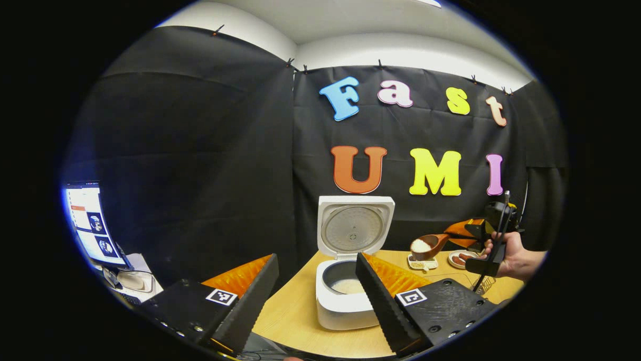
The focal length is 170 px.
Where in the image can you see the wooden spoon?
(426, 246)

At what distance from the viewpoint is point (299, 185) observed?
990mm

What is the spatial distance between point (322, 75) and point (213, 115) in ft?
2.554

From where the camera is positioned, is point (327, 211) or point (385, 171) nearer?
point (327, 211)

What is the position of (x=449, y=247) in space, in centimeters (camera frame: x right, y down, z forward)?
(76.3, 45.1, 70.2)

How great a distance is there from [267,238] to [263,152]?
508 mm

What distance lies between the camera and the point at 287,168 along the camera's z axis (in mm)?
943

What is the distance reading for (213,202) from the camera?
0.605m

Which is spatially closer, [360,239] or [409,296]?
[409,296]

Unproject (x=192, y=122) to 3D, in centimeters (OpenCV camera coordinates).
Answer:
(-51.7, -26.4, 49.8)

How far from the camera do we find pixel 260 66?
27.92 inches

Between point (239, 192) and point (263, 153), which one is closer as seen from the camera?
point (239, 192)

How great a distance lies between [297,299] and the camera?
0.386 metres

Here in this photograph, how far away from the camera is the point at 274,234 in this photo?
2.804 ft

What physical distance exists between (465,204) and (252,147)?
121.3cm

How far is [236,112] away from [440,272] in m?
1.198

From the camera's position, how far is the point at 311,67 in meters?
0.973

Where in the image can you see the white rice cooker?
[345,307]

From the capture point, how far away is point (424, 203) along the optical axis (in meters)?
0.778

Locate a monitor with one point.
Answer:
(88, 223)
